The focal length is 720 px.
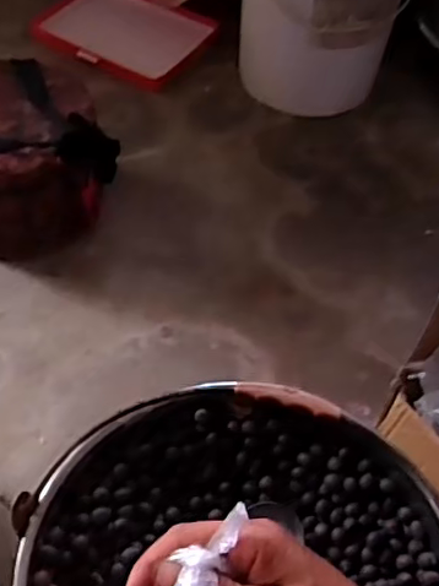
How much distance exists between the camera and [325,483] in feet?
2.022

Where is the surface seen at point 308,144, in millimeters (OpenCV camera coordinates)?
(157, -263, 1293)

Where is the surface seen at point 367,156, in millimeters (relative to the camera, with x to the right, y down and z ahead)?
(256, -237, 1272)

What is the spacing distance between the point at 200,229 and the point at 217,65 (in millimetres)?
381

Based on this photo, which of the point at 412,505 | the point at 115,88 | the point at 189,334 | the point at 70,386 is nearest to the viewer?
the point at 412,505

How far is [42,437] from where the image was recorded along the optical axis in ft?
2.954

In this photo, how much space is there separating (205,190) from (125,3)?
1.624ft

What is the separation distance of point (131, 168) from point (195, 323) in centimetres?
33.0

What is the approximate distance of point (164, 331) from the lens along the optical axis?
1.044 m

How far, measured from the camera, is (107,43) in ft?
4.584

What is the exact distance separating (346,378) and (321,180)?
0.383 metres

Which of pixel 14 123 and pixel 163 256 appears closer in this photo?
pixel 14 123

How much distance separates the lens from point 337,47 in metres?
1.235

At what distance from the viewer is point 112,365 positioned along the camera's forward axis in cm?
98.4

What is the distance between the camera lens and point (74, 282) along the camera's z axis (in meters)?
1.076

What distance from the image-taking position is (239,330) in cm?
106.1

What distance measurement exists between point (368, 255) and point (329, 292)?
0.093 meters

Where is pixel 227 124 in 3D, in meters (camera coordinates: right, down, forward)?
(0.014, -0.302, 1.309)

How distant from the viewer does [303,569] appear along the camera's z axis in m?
0.338

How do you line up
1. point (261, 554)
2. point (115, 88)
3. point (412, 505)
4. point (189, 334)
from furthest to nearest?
point (115, 88) > point (189, 334) > point (412, 505) > point (261, 554)

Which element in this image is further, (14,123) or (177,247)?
(177,247)

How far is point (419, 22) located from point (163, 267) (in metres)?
0.703
